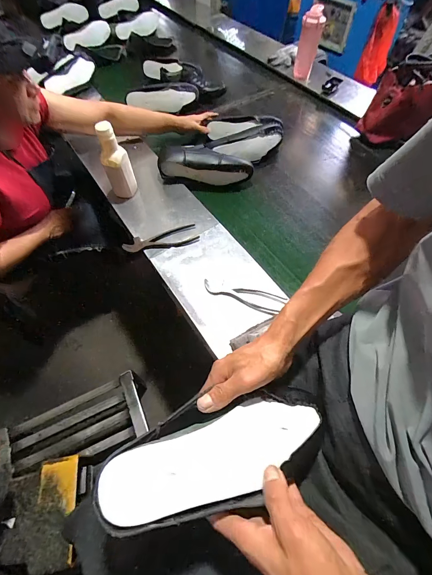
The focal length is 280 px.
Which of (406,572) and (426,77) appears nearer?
(406,572)

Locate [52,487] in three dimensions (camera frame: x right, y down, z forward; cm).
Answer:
(-42.7, 52.4, 75.3)

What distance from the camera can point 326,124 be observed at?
1153 mm

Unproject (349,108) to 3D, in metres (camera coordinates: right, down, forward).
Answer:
(0.593, -0.798, 1.237)

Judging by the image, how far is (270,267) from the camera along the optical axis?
2.490 ft

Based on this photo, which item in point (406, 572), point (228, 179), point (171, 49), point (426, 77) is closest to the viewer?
point (406, 572)

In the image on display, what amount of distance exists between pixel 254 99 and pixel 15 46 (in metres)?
0.944

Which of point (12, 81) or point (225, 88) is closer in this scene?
point (12, 81)

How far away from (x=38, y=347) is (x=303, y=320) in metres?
1.356

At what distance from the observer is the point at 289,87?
49.29 inches

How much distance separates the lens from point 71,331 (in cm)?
135.5

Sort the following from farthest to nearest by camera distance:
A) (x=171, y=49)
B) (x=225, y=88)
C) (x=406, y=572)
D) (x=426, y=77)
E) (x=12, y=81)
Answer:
(x=171, y=49) → (x=225, y=88) → (x=426, y=77) → (x=12, y=81) → (x=406, y=572)

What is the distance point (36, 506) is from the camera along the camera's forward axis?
74.6 centimetres

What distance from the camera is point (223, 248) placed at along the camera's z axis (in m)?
0.758

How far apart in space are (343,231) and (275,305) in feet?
1.001

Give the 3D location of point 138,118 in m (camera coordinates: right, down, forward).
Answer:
(-0.257, -0.562, 0.921)

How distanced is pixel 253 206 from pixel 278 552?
0.822 meters

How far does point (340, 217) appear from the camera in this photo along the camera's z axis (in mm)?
848

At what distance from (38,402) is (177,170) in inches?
48.86

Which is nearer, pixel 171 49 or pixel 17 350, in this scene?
pixel 17 350

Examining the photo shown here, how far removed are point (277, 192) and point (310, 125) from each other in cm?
48.0

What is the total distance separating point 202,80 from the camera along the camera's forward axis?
1173 mm

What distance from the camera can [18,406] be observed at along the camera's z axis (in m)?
1.287
